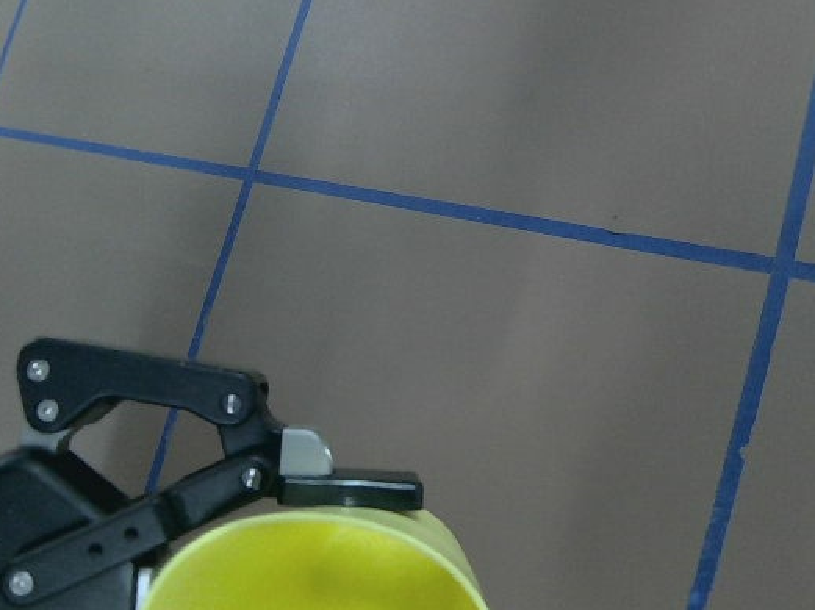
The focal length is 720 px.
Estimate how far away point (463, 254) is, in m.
0.487
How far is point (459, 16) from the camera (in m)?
0.532
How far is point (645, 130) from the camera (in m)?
0.450
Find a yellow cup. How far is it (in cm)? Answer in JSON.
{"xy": [348, 588], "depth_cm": 20.6}
